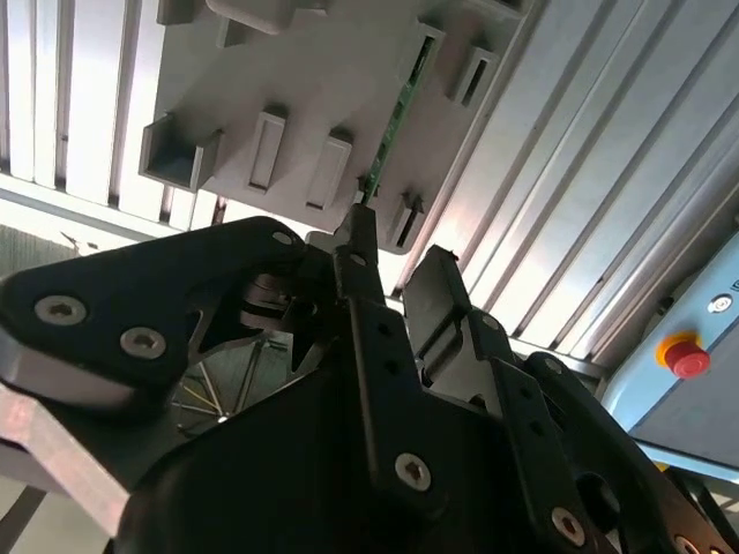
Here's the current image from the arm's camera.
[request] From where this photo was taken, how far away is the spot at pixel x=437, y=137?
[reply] 12.6 in or so.
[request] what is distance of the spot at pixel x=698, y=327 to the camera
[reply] The spot at pixel x=698, y=327 sits about 14.2 in away.
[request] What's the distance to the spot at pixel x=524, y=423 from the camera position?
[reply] That's 3.4 in.
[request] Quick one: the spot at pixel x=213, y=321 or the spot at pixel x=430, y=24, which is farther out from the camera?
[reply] The spot at pixel x=430, y=24 is further away.
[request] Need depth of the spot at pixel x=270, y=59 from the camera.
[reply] That's 11.6 in.
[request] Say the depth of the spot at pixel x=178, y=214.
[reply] Looks like 14.1 in.
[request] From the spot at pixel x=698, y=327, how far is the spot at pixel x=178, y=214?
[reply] That's roughly 16.6 in.
